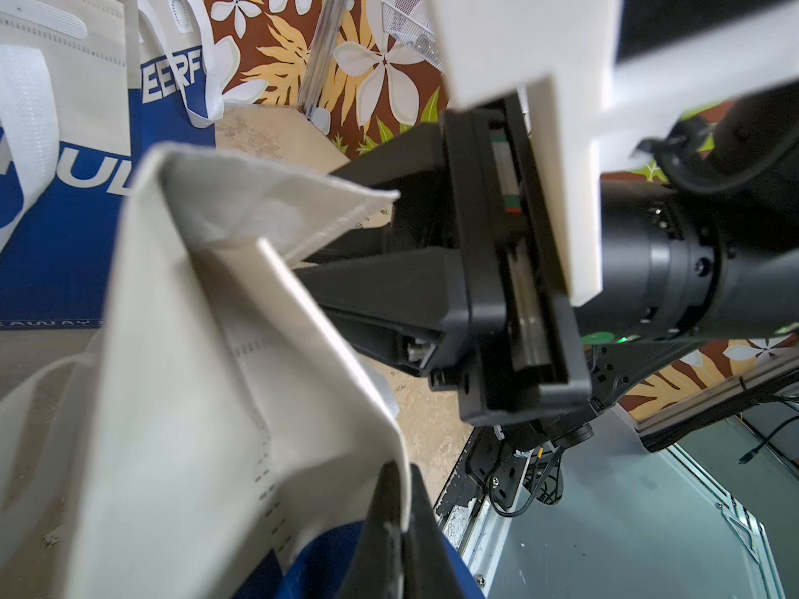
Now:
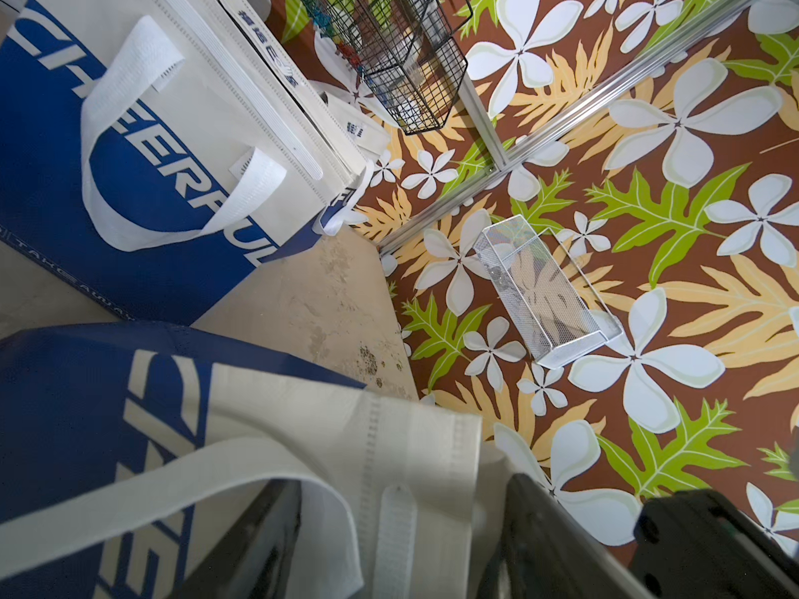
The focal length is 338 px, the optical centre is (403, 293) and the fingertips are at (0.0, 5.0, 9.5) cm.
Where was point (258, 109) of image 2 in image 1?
out of view
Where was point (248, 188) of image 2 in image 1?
[15, 104]
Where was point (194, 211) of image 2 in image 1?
[9, 178]
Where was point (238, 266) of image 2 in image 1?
[110, 207]
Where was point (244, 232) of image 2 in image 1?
[80, 165]
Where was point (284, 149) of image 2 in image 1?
[5, 18]
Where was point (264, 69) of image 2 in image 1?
out of view
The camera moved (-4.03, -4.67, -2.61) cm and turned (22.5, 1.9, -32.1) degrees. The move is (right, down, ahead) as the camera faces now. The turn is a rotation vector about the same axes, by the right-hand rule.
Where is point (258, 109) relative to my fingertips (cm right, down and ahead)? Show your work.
In image 1: out of view, so can't triangulate
Depth ~ 23.6 cm
Right of the camera ~ -10.1 cm
Down from the camera ~ -12.1 cm
Offset = (right, down, depth) - fingertips = (-10.1, -12.1, 23.6) - (0.0, 5.0, 9.5) = (-10.1, -17.1, 14.1) cm
If I closed now, would that point be between the fingertips? no
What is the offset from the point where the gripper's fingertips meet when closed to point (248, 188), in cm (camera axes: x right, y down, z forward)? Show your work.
In image 1: (15, 104)
Lens distortion: small
With the camera's turn undone = (15, 104) rotated by (-22.5, -1.9, 32.1) degrees = (174, 104)
Parallax in y = 104 - 188 = -84 px
Pixels from centre = 104 - 293 = -189 px
Depth = (focal length * move down - pixels from centre * move ahead) / parallax = (338 * (-4.67) - (-189) * (-2.61)) / (-84) = (-1578.46 - 493.29) / (-84) = -2071.75 / (-84) = 24.7 cm
Right of the camera ~ -11.3 cm
Down from the camera ~ -7.2 cm
Offset = (right, down, depth) - fingertips = (-11.3, -7.2, 24.7) - (0.0, 5.0, 9.5) = (-11.3, -12.2, 15.2) cm
If I closed now, would that point be between the fingertips? no
